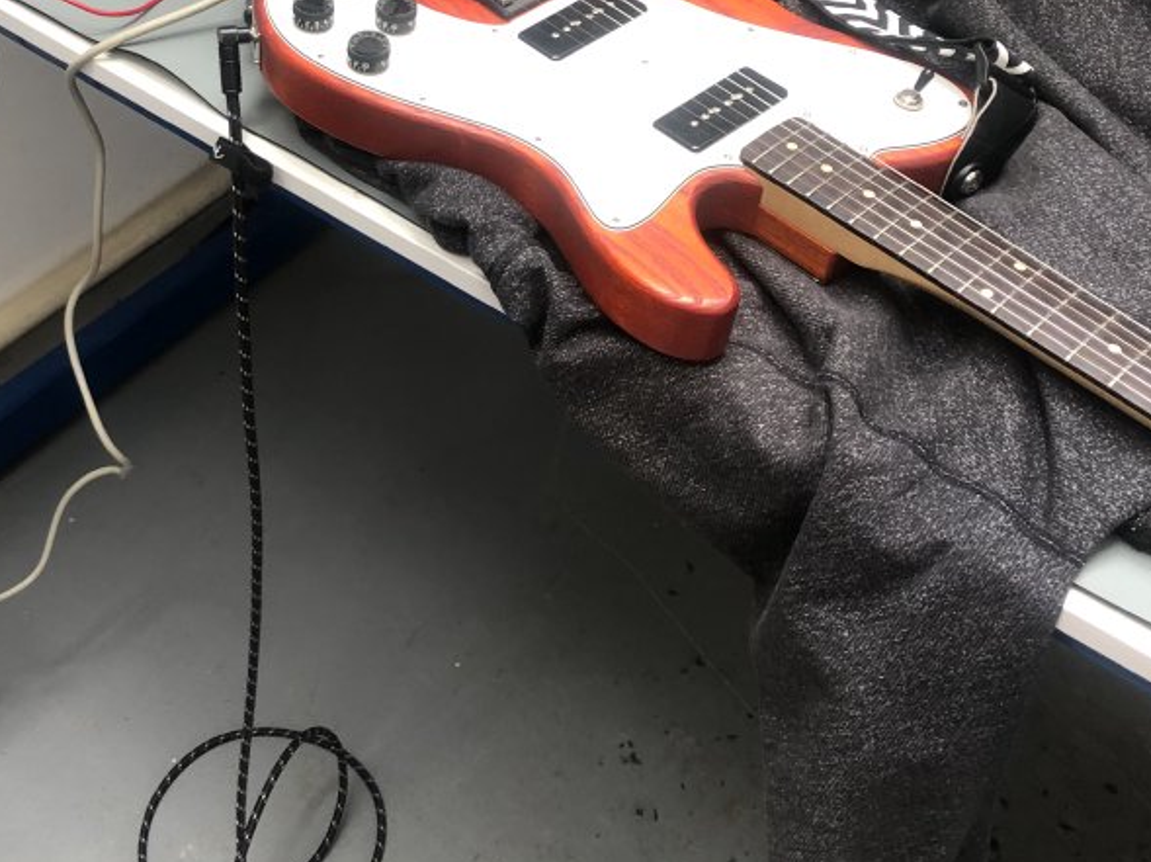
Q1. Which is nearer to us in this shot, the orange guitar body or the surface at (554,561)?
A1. The orange guitar body, it seems.

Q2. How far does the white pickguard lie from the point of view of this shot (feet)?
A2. I'd say 4.1 ft.

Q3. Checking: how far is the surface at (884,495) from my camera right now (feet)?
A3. The surface at (884,495) sits about 3.7 ft away.

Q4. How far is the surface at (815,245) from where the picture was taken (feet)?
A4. It's about 3.9 ft away.

